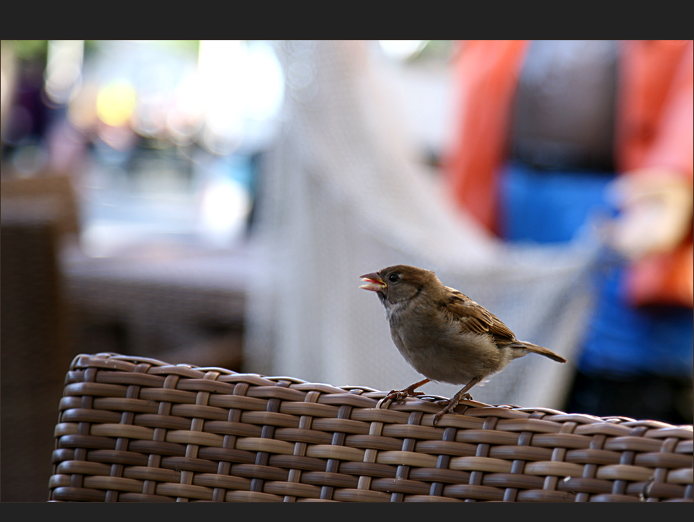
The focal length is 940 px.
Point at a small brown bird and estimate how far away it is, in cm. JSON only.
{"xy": [444, 331], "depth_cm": 59.5}
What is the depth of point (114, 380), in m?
0.564
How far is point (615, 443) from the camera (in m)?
0.503
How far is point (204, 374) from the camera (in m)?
0.559
